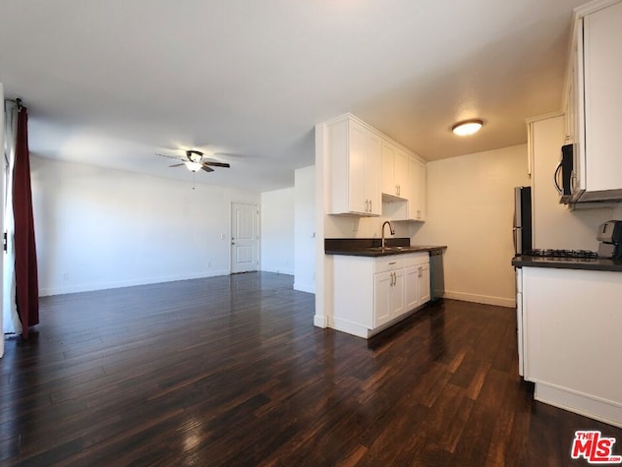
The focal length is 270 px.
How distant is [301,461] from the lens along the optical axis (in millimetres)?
1315

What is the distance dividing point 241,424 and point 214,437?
161 millimetres

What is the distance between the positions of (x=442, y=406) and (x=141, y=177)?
6.87 metres

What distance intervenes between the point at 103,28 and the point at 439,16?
2257mm

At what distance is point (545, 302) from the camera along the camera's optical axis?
1.78 m

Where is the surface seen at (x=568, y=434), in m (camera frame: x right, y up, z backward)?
(1.44, -1.13, -1.50)

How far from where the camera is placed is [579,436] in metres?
1.48

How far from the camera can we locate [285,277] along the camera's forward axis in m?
7.20

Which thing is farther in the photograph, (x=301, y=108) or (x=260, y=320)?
(x=260, y=320)

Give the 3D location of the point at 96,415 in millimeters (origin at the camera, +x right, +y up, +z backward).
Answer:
(-1346, -1142, -1668)

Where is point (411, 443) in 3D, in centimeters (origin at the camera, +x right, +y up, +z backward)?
(54, -113, -143)

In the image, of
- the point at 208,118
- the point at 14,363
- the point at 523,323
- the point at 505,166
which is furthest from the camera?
the point at 505,166

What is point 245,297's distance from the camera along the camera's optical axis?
4.89 m

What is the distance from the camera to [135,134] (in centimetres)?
373

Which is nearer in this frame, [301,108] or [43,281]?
[301,108]

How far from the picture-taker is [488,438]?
1466 millimetres

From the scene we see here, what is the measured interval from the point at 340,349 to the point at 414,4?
277cm

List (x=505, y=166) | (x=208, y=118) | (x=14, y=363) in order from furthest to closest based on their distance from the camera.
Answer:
1. (x=505, y=166)
2. (x=208, y=118)
3. (x=14, y=363)

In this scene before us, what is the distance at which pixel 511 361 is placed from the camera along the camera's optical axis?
2365mm

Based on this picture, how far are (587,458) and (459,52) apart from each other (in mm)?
2641

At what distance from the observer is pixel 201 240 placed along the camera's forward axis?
280 inches

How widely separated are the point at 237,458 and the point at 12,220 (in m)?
3.52

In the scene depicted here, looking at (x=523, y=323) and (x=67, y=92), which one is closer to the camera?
(x=523, y=323)
